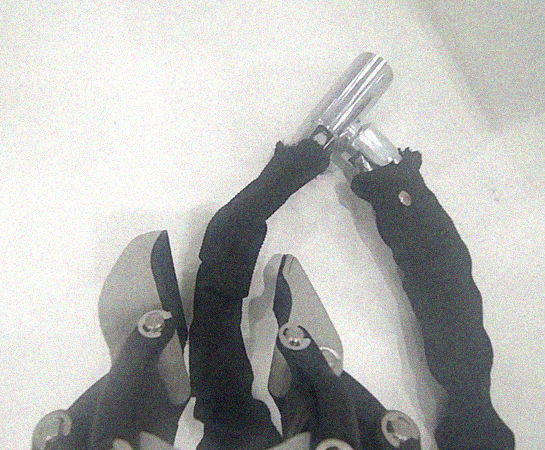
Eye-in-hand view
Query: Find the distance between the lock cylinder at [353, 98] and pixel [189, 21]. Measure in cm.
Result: 7.9 centimeters
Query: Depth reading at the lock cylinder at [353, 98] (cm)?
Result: 12.6 centimeters
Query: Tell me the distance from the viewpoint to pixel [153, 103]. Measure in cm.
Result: 13.4 centimeters
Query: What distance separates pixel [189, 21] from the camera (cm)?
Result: 13.7 centimeters
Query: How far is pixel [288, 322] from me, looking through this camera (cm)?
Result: 9.4 centimeters
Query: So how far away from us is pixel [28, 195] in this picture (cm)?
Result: 12.5 centimeters
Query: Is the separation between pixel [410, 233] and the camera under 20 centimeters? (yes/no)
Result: Yes
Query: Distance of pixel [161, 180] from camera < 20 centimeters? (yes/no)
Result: Yes
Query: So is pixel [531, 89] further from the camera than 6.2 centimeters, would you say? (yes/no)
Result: Yes
